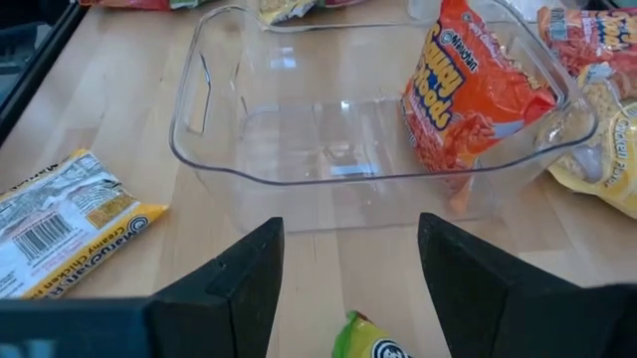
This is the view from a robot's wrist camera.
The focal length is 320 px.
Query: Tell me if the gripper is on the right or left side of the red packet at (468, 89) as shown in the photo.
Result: left
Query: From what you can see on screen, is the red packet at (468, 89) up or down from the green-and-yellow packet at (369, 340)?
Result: up
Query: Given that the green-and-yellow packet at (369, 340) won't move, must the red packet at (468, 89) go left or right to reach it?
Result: left
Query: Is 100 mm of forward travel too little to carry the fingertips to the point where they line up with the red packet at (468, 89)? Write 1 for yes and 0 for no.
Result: 1
